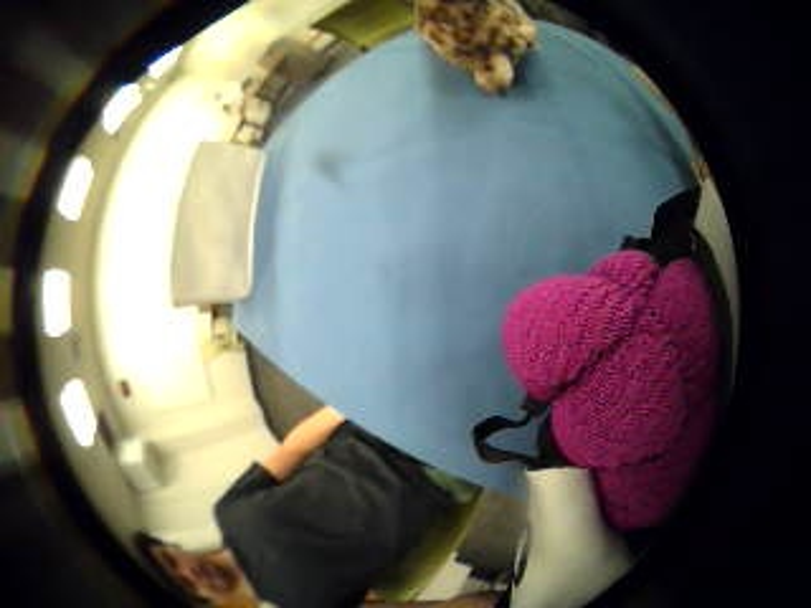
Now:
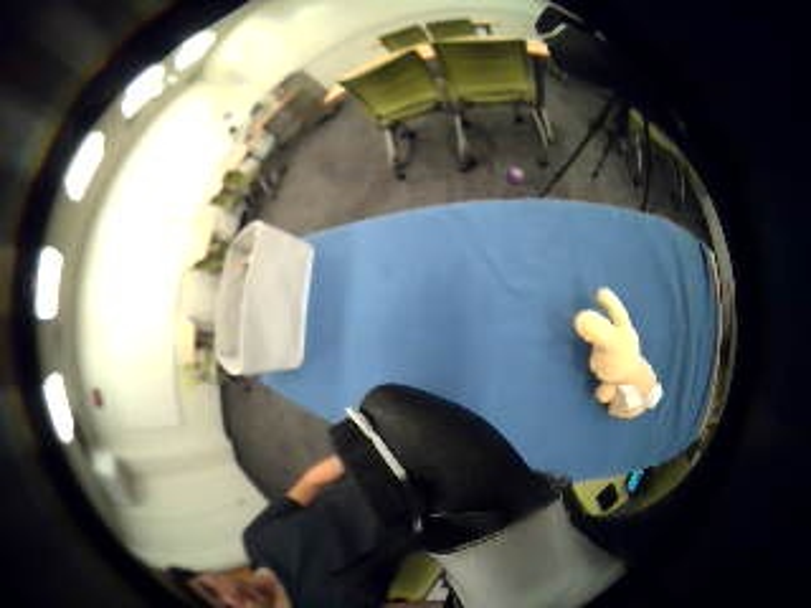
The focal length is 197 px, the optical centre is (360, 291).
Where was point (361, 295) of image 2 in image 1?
[298, 174]
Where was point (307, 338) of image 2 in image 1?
[256, 261]
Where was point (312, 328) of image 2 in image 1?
[259, 246]
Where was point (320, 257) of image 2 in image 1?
[270, 161]
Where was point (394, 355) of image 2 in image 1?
[332, 244]
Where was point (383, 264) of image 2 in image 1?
[323, 122]
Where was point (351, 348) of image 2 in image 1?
[286, 254]
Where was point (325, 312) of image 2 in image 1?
[268, 219]
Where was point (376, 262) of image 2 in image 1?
[316, 126]
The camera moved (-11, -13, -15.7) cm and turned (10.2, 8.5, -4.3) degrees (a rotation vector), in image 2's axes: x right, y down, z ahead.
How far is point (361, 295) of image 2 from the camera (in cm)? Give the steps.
Match in image 1: (298, 174)
Lens distortion: too large to triangulate
Depth ≈ 39.9 cm
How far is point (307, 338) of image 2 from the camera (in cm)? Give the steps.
Match in image 1: (256, 261)
Lens distortion: too large to triangulate
Depth ≈ 46.7 cm
